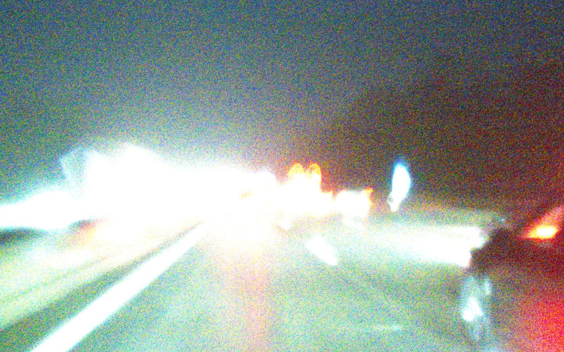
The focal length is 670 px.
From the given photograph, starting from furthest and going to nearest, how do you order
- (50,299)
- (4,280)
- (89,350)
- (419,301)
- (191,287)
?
(191,287), (419,301), (50,299), (4,280), (89,350)

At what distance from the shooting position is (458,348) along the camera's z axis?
22.3 feet

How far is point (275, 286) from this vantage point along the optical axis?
1118 cm

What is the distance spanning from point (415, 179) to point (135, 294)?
2262 inches

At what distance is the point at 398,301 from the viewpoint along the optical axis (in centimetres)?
989

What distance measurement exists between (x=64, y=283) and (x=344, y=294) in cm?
429

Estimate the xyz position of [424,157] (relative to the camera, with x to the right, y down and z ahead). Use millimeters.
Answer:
(13853, -1660, 65783)

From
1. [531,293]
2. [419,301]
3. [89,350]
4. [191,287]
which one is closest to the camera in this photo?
[531,293]

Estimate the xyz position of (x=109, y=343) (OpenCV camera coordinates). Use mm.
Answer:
(-1776, 1643, 6864)

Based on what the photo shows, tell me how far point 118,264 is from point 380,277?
5.39m

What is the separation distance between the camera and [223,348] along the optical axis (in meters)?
6.70

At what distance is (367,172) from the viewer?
218 ft

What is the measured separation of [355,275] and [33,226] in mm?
7873

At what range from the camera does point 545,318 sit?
5452 mm

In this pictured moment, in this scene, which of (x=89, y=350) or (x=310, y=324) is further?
(x=310, y=324)

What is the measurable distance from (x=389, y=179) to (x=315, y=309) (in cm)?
5794

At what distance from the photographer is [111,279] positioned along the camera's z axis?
475 inches

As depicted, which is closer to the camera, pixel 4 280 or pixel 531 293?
pixel 531 293

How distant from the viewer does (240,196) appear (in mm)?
29474

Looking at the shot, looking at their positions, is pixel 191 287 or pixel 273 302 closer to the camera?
pixel 273 302

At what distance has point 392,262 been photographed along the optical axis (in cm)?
1532

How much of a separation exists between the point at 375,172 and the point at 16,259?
2335 inches

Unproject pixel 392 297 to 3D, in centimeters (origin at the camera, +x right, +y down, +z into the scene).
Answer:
(170, 179, 1039)
